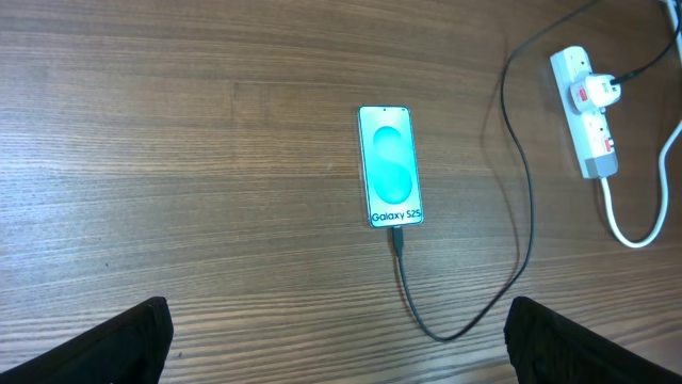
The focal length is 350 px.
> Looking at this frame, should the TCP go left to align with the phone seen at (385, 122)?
no
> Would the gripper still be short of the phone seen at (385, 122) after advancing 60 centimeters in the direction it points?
no
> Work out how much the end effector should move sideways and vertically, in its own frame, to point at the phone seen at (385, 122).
right by 5.2 centimeters / down by 3.5 centimeters
